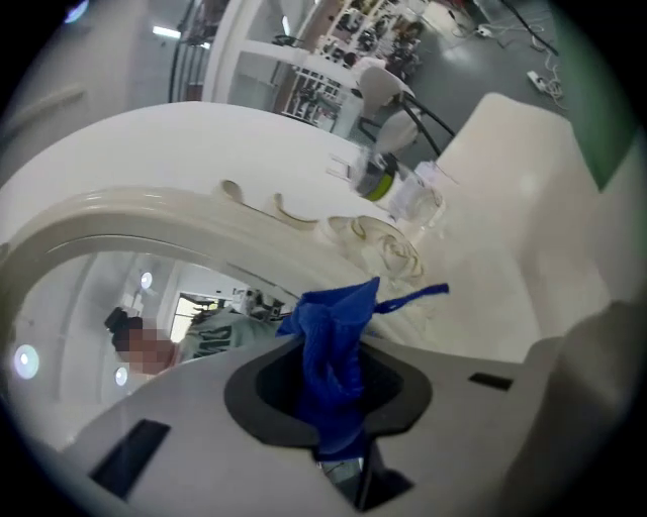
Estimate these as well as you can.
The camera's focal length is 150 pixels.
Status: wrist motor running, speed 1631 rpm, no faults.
Prompt: I want the one farther from the camera, the cloth located at [332, 348] or the spot at pixel [393, 287].
Response: The spot at pixel [393, 287]

Prompt: what is distance of the spot at pixel [406, 357] to the camera
(Unit: centimeters)
Response: About 6.6 cm

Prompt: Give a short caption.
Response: Blue cloth held near an ornate mirror

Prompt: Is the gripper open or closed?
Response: Closed, gripping something

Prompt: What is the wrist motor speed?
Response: 1631 rpm

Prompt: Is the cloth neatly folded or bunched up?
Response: Bunched up

